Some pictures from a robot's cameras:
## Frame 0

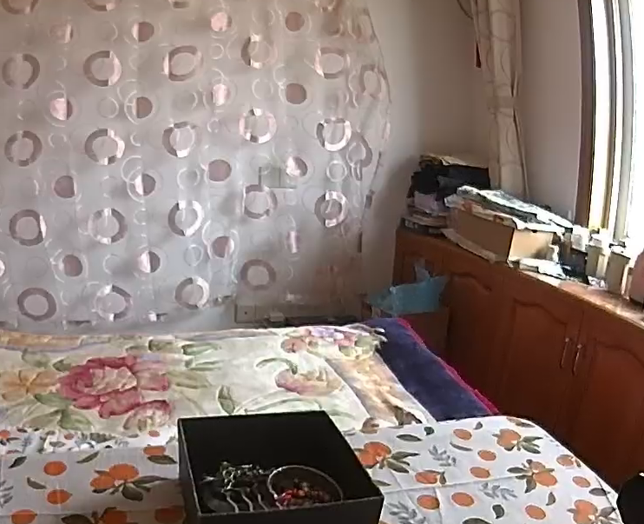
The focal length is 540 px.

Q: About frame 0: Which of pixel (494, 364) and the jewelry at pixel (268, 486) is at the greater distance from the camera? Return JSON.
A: {"value": "pixel (494, 364)"}
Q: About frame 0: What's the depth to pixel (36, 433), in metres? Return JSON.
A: {"value_m": 0.89}
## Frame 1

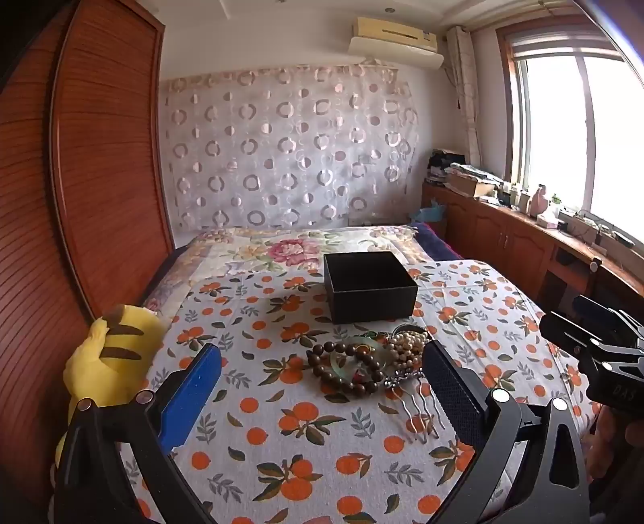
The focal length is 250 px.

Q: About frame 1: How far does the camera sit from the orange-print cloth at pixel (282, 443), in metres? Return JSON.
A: {"value_m": 0.20}
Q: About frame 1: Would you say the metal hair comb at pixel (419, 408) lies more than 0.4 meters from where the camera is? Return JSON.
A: {"value": false}
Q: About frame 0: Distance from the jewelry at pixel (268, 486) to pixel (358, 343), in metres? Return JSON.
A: {"value_m": 1.19}
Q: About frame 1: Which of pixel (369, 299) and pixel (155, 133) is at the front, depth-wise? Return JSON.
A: {"value": "pixel (369, 299)"}
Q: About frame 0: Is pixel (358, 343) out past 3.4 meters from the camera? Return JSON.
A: {"value": false}
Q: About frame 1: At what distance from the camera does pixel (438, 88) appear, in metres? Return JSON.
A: {"value_m": 1.72}
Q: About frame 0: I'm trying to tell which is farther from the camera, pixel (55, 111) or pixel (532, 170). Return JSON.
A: {"value": "pixel (532, 170)"}
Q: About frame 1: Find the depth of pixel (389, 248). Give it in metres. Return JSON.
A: {"value_m": 1.27}
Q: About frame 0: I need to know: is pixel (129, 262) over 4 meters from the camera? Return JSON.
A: {"value": false}
